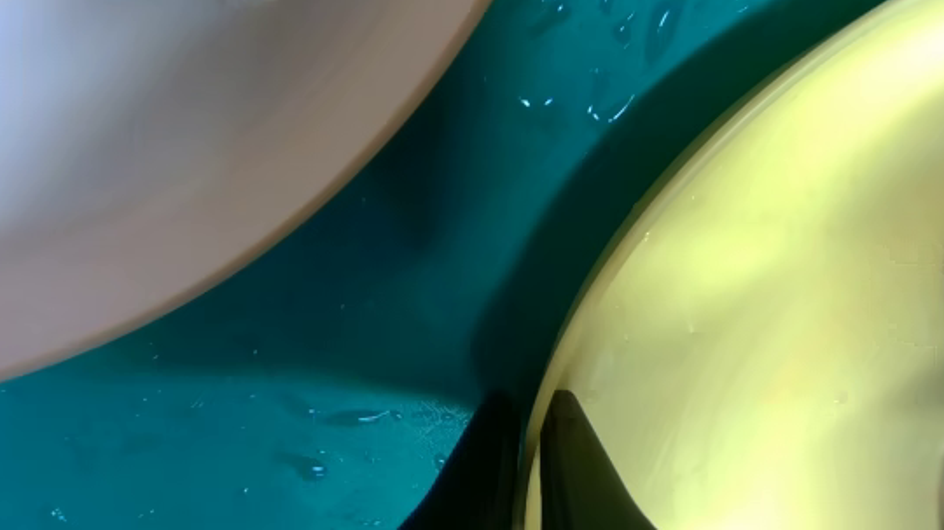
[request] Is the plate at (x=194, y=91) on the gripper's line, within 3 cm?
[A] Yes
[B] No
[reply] [B] No
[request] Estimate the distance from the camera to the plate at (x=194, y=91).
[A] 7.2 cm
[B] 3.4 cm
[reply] [A] 7.2 cm
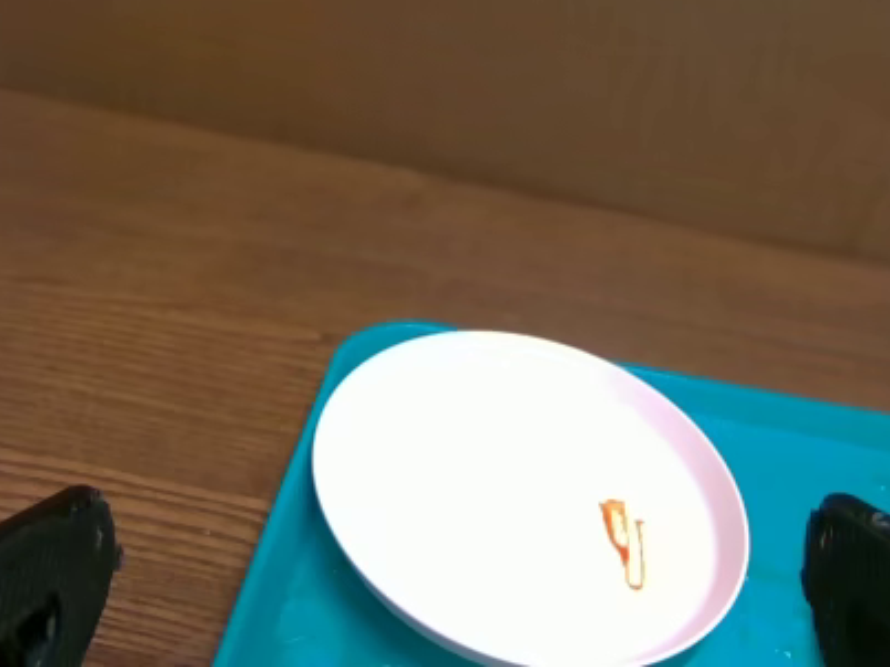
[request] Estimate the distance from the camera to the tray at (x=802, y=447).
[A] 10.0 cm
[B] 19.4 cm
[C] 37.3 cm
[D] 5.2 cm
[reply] [C] 37.3 cm
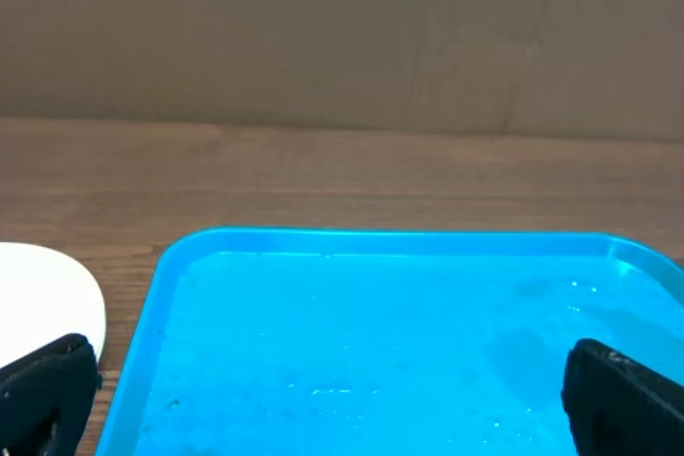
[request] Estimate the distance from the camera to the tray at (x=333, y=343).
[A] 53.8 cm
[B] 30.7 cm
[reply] [B] 30.7 cm
